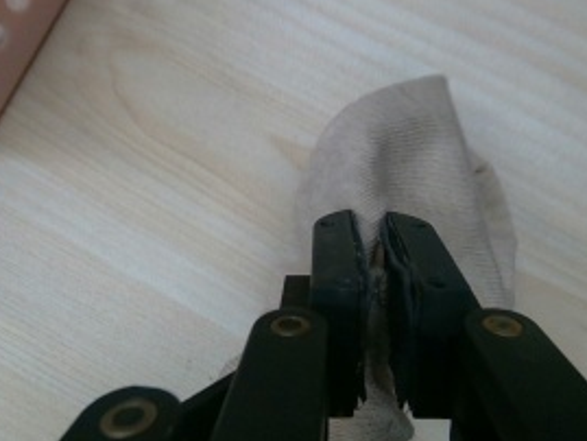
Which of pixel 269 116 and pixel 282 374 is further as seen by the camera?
pixel 269 116

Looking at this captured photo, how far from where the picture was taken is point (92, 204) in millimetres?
181

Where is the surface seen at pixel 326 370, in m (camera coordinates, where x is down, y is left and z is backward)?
(0.021, -0.005, -0.065)

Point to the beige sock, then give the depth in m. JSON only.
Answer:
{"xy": [411, 167], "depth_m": 0.135}

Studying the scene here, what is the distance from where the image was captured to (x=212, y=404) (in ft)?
0.229

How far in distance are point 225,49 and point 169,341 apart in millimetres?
110

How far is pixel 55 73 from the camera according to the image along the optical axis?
184mm

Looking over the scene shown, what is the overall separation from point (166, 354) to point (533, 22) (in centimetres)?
18.1

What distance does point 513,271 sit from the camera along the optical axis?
16.4cm

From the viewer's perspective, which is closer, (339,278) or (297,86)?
(339,278)

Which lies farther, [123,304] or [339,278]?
[123,304]

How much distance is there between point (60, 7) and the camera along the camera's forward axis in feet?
0.594

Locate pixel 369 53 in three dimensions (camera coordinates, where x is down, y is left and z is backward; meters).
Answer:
(-0.061, -0.028, -0.173)

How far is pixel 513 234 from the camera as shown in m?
0.164

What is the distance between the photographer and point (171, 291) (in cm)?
17.7

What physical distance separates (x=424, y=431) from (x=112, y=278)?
0.415 ft

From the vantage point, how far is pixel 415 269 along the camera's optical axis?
0.273ft

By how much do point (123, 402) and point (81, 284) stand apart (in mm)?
131
